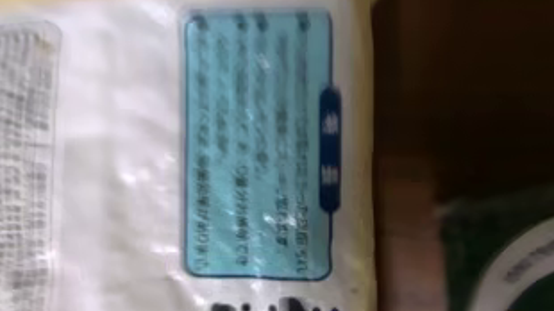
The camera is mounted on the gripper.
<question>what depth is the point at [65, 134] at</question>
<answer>around 5.2 in</answer>
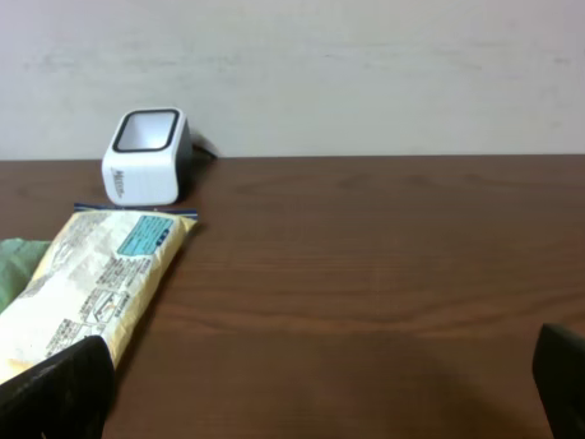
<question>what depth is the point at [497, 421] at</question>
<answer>around 9.7 in</answer>
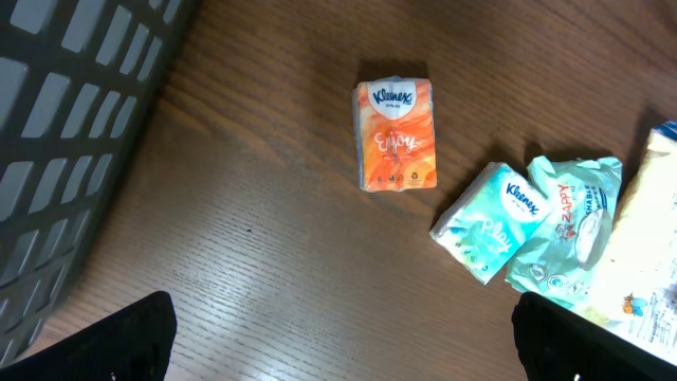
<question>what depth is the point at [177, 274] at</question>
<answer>around 10.1 in</answer>
